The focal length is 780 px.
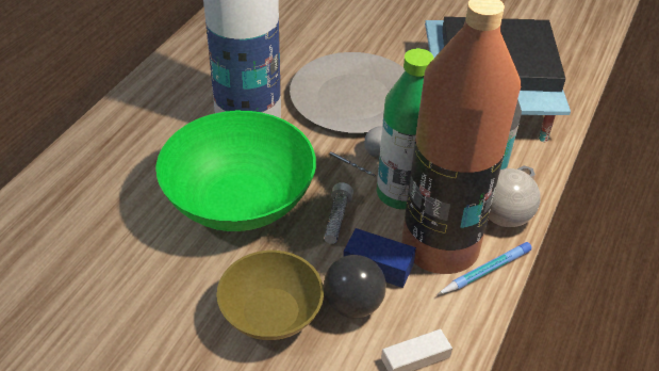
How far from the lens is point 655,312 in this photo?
5.459ft

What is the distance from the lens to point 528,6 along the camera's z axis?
48.92 inches

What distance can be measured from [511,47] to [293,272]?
0.43 meters

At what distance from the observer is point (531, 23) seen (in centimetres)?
105.6

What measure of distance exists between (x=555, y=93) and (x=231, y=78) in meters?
0.40

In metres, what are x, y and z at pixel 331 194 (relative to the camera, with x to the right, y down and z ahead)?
(0.002, 0.011, 0.924)

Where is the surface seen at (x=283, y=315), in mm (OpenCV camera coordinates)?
(-48, 135, 813)

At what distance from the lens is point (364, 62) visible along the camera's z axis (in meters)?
1.11

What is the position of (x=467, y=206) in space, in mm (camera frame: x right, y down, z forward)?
(138, 21, 787)

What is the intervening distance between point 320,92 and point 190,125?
21.8 centimetres

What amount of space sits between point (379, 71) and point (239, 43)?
0.26 meters

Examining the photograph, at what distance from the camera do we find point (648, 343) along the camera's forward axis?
161.0cm

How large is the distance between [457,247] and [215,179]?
0.31 meters

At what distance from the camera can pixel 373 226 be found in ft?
2.98

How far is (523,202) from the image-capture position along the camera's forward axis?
868 millimetres

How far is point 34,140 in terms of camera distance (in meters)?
1.99

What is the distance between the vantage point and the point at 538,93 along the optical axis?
3.240 ft

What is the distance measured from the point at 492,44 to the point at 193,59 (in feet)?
1.85
